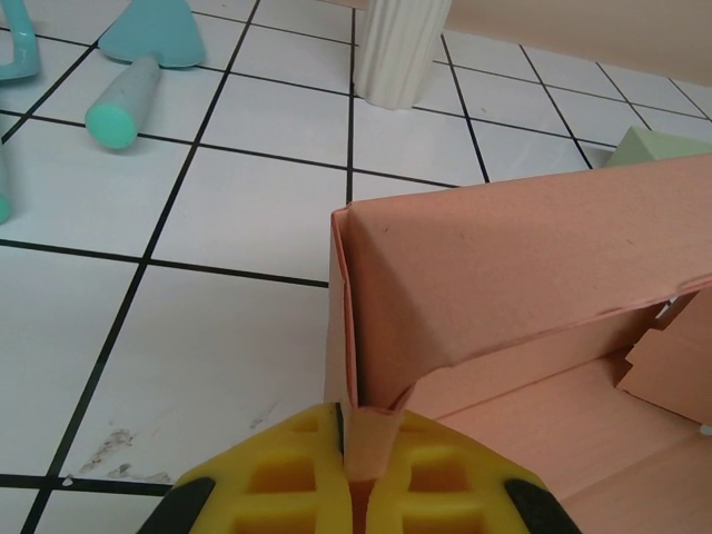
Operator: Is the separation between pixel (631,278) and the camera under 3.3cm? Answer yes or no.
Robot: no
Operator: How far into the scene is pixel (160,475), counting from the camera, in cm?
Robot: approximately 15.3cm
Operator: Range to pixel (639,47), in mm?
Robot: approximately 549mm
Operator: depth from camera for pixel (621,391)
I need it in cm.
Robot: approximately 16.4cm
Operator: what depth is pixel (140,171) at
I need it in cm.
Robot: approximately 25.1cm
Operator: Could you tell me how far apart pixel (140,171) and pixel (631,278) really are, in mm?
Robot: approximately 255mm
